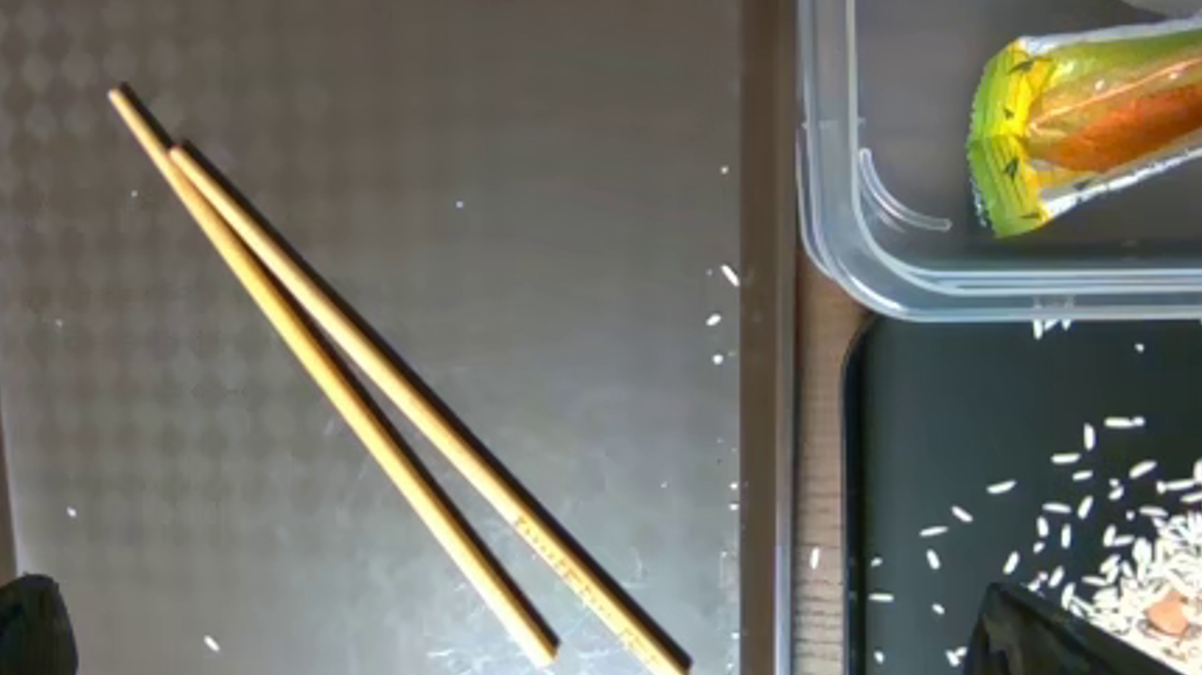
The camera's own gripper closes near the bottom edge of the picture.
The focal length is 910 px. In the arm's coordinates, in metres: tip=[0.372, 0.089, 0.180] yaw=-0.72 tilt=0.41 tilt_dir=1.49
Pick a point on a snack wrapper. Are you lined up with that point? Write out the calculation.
Snack wrapper: at (1110, 105)
Going straight down, the gripper lands at: (667, 385)
Error right in the image ≈ 0.106 m
Error up in the image ≈ 0.077 m
Image right, in the arm's axes = (cos(yaw), sin(yaw)) = (cos(-0.72), sin(-0.72)) = (0.752, -0.659)
Image up, in the arm's axes = (-sin(yaw), cos(yaw)) = (0.659, 0.752)
Move = error right × image right + error up × image up = 0.106 × (0.752, -0.659) + 0.077 × (0.659, 0.752) = (0.130, -0.012) m
Goal = tip + move = (0.372, 0.089) + (0.130, -0.012) = (0.502, 0.077) m
Distance to move = √(0.130² + (-0.012)²) = 0.131 m
Lined up (within 0.02 m)? 0.131 ≥ 0.02, so no
